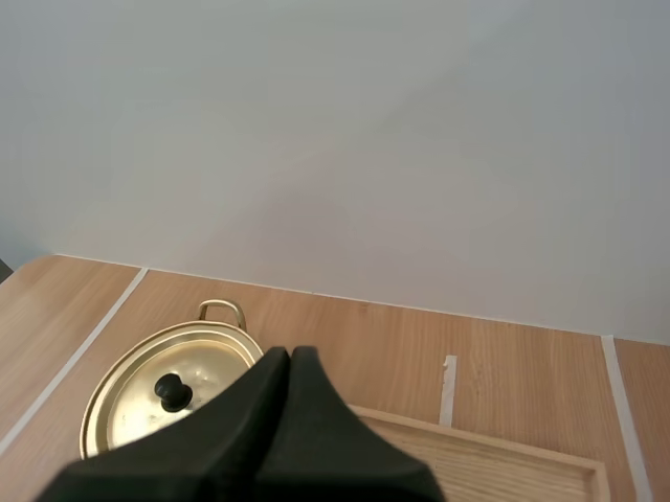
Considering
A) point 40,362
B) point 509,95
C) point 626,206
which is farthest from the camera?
point 40,362

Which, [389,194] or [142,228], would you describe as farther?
[142,228]

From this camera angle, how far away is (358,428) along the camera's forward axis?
0.238 ft

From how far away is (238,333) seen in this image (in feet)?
1.355

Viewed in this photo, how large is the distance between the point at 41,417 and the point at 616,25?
0.634 metres

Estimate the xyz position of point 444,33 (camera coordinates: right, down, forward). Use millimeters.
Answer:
(75, -156, 283)

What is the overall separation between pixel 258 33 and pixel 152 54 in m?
0.108

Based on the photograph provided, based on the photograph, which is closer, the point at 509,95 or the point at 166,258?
the point at 509,95

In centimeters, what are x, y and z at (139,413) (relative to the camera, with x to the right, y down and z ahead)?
(-17.8, 14.3, 36.2)

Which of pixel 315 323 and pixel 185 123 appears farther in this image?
pixel 315 323

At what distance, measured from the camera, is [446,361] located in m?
0.449

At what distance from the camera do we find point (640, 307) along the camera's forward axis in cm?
40.9

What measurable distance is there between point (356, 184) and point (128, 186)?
0.954 feet

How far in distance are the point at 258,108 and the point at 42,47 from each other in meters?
0.217

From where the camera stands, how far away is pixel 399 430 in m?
0.387

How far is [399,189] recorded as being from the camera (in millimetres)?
388

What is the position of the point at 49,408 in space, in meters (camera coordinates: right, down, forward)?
(-0.327, 0.175, 0.456)

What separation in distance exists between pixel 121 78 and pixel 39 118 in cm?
14.6

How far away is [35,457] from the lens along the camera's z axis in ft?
1.366

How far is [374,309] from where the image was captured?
1.682ft

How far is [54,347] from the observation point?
0.518m

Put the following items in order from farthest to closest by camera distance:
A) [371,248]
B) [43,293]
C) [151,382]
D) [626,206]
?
[43,293] > [371,248] > [151,382] > [626,206]

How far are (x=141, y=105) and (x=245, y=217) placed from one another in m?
0.155
